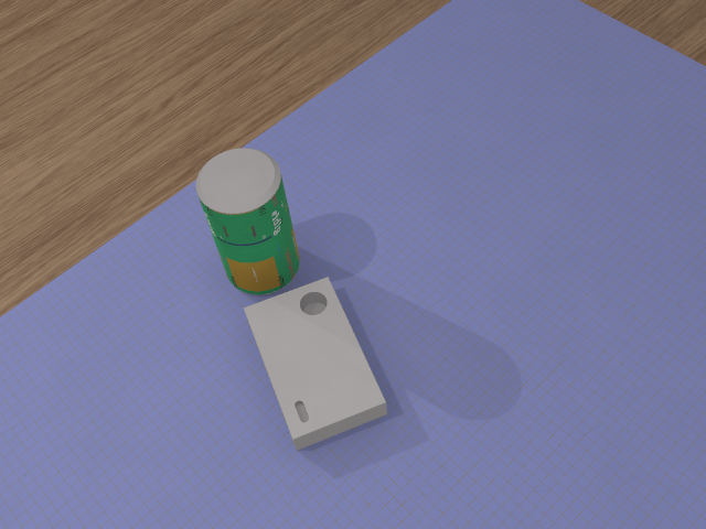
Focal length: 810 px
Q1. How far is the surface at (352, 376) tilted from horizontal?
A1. 0°

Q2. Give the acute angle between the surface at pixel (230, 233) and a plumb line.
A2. 0°

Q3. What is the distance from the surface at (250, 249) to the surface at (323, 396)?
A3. 12.9 cm

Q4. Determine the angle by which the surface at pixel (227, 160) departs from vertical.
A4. 90°

